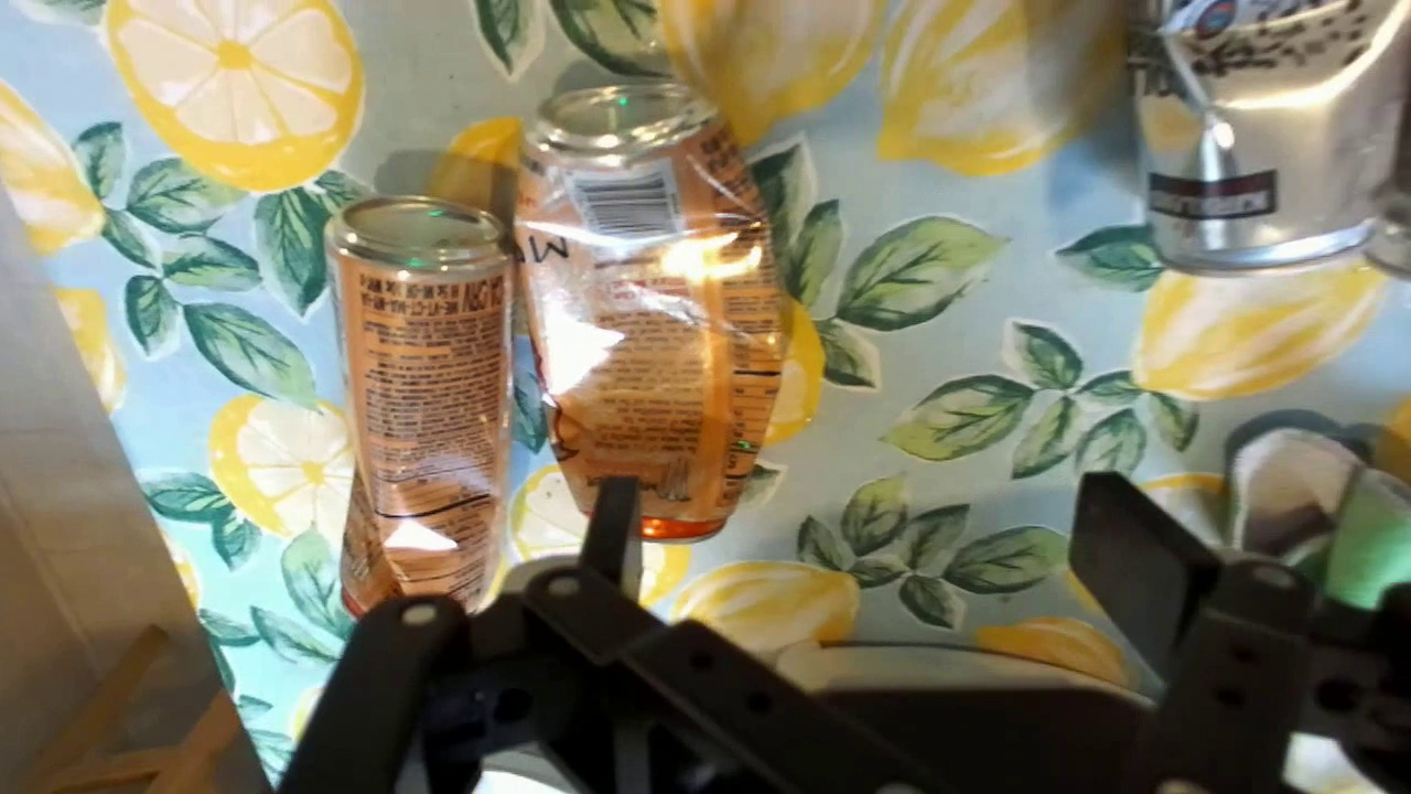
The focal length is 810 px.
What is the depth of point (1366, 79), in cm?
19.9
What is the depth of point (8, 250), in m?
1.087
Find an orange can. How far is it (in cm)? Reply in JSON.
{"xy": [652, 330], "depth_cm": 25.3}
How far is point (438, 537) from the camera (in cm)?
28.2
